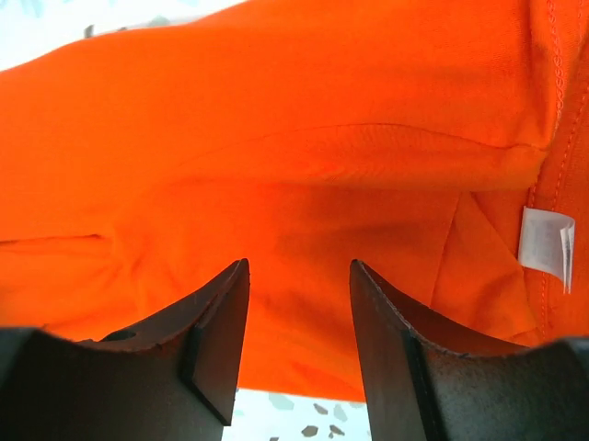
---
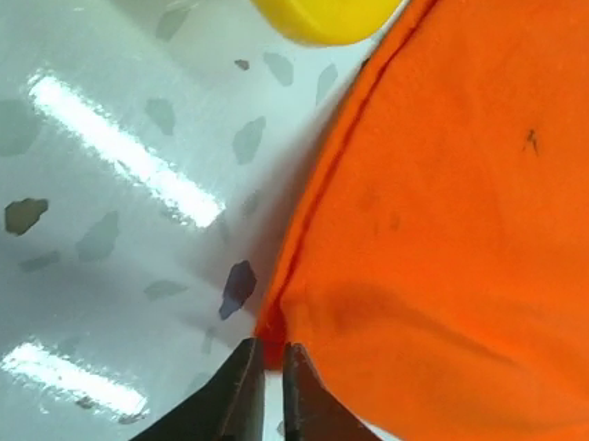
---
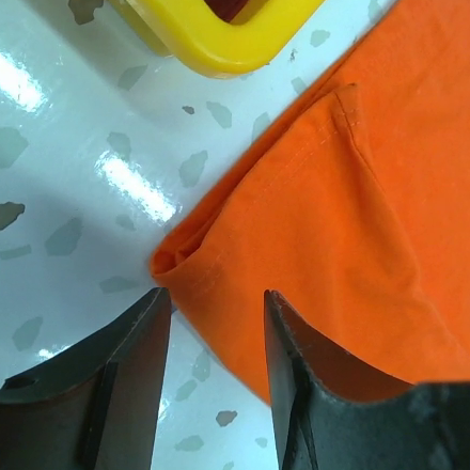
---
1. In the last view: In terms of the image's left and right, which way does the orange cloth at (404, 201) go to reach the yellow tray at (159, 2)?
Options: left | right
left
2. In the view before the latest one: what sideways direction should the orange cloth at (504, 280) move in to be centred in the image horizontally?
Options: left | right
left
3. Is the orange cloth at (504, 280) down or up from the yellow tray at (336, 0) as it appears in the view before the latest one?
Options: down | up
down
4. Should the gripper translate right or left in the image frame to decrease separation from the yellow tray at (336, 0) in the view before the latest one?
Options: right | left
right
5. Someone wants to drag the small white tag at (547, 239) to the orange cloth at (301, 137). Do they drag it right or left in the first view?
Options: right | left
left
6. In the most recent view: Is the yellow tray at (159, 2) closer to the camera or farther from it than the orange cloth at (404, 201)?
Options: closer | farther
closer
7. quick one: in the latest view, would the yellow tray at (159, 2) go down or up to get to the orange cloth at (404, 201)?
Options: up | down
down
